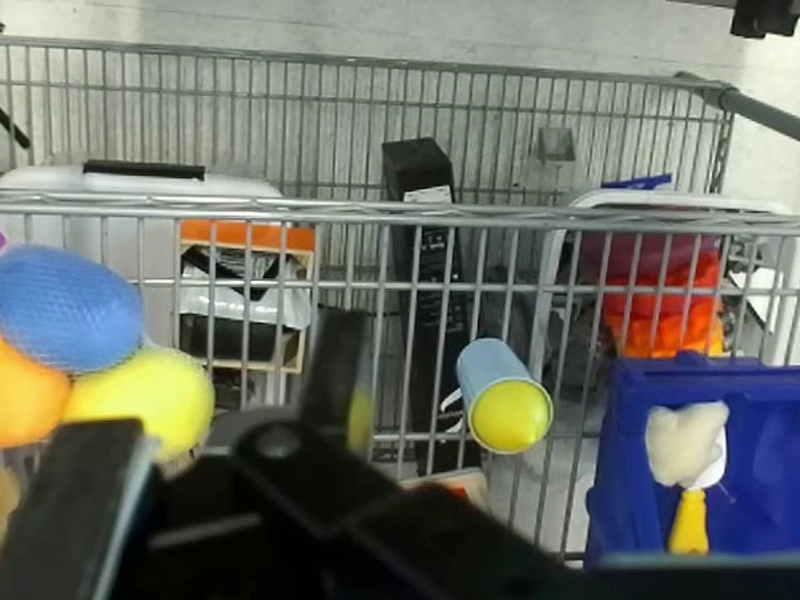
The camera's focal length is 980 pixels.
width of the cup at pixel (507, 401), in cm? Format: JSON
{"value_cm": 4.5}
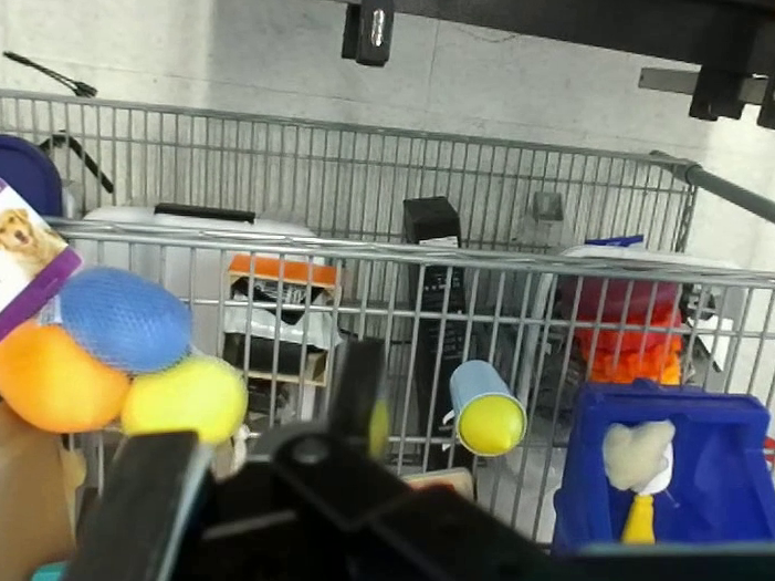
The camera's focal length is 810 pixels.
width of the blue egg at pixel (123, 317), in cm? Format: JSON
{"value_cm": 5.8}
